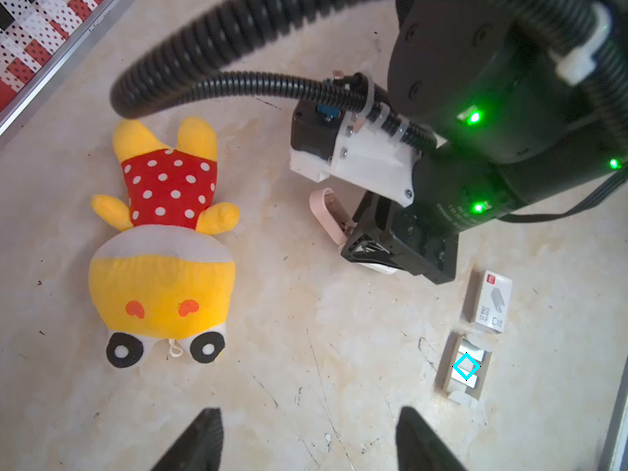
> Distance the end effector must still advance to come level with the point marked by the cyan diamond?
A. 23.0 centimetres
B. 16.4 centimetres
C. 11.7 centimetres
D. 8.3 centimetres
B
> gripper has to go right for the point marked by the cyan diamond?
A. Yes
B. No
A
